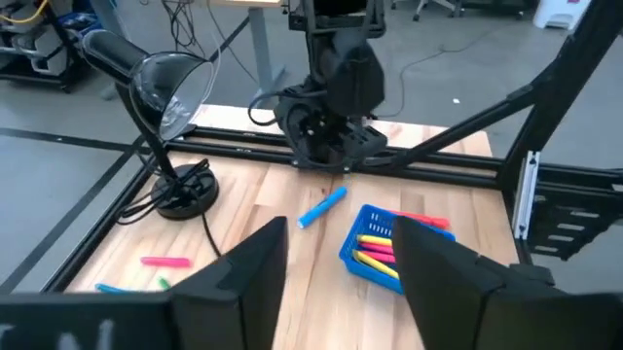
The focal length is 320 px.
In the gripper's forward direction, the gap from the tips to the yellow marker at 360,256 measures 33.7 cm.
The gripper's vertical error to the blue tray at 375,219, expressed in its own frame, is 19.4 cm down.
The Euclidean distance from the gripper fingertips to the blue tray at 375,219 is 44.0 cm.
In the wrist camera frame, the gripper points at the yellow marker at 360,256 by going down.
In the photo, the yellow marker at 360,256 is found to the right of the gripper.
